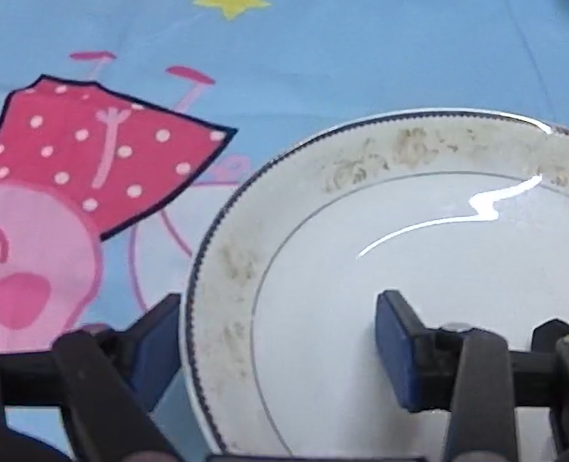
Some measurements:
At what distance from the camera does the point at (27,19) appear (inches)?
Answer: 12.4 in.
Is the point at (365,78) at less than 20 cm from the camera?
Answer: No.
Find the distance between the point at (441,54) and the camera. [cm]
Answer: 30.3 cm.
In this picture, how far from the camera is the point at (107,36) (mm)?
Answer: 303 mm.
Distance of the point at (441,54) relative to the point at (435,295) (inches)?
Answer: 7.3 in.
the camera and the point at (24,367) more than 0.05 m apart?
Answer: Yes.
